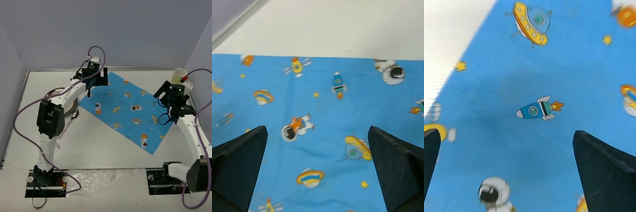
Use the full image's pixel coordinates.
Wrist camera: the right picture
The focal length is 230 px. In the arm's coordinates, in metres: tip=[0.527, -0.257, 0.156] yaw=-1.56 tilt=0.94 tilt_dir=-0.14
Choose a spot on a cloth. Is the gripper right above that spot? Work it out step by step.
Cloth: pixel (563, 111)
Spot straight below the gripper: (489, 127)
Error right in the picture ~ 0.090 m
Error up in the picture ~ 0.019 m
Picture right, in the arm's axes = (cos(yaw), sin(yaw)) = (cos(-1.56), sin(-1.56)) = (0.011, -1.000)
Picture up, in the arm's axes = (-sin(yaw), cos(yaw)) = (1.000, 0.011)
Move = error right * picture right + error up * picture up = 0.090 * (0.011, -1.000) + 0.019 * (1.000, 0.011) = (0.020, -0.090) m
Goal = tip + move = (0.527, -0.257) + (0.020, -0.090) = (0.547, -0.347) m
Distance to move = sqrt(0.020**2 + (-0.090)**2) = 0.092 m
Lined up (within 0.02 m)? 0.092 >= 0.02, so no
